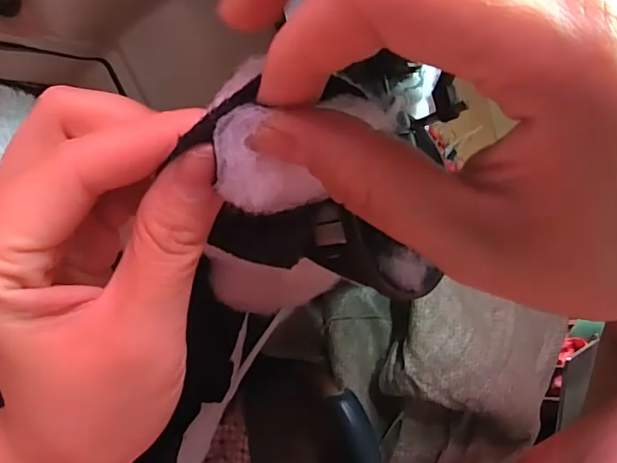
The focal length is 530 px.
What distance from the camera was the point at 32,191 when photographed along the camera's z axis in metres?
0.108

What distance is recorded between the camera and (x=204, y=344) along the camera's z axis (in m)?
0.324

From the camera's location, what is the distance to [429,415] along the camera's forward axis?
0.523m

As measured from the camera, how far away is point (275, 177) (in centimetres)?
11.9

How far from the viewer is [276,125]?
113 mm

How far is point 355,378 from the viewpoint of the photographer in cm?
51.3

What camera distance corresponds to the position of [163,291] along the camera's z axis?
12.2 centimetres
